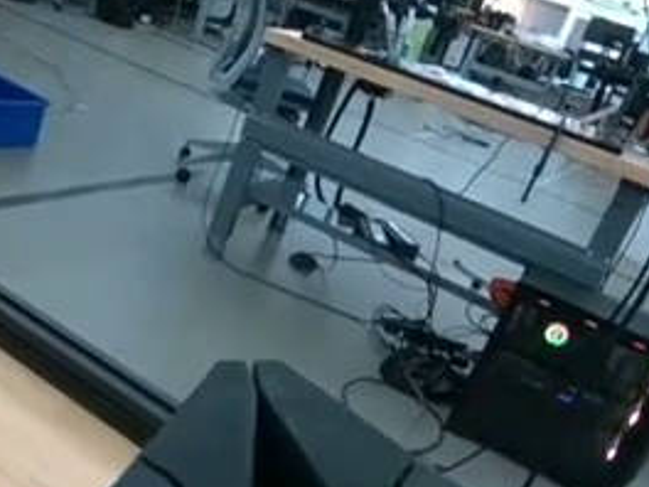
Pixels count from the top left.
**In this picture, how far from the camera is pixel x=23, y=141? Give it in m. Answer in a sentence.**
The depth is 3.22 m.

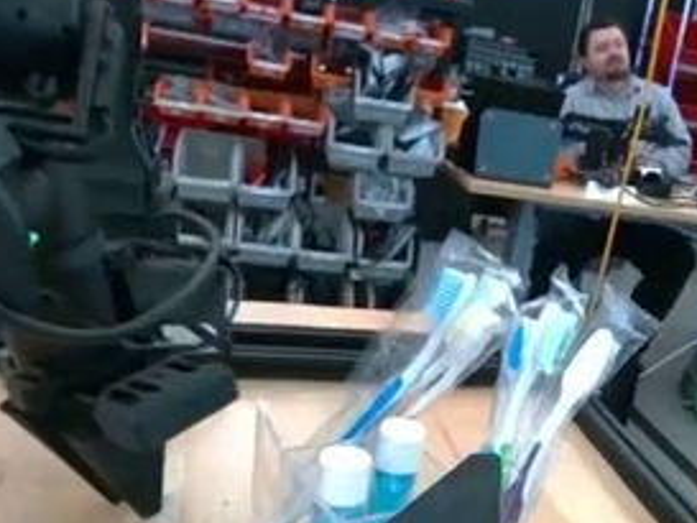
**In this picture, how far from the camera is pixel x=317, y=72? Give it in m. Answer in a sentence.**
The depth is 2.26 m.

